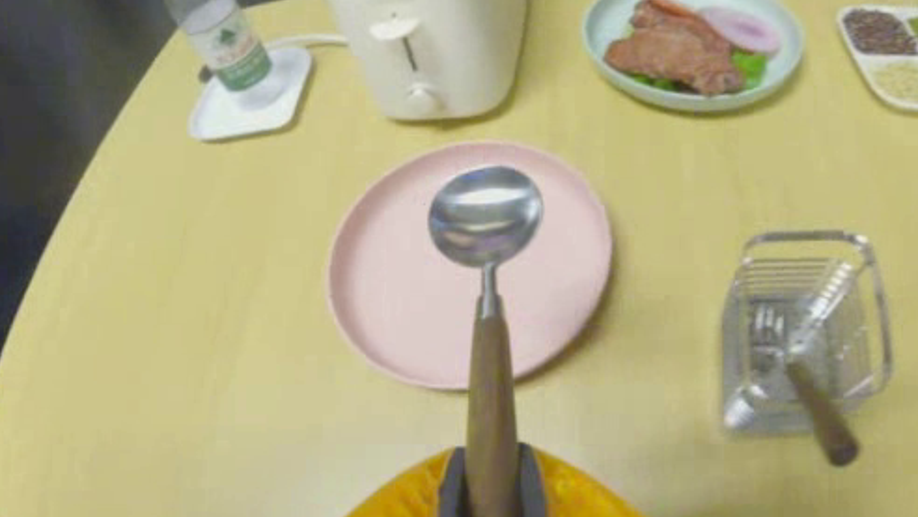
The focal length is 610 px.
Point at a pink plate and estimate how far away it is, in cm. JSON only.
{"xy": [398, 290], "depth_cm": 44.4}
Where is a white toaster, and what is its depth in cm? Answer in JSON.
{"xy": [431, 0], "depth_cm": 42.2}
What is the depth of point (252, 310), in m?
0.461
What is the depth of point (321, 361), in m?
0.424
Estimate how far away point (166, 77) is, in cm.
71.4
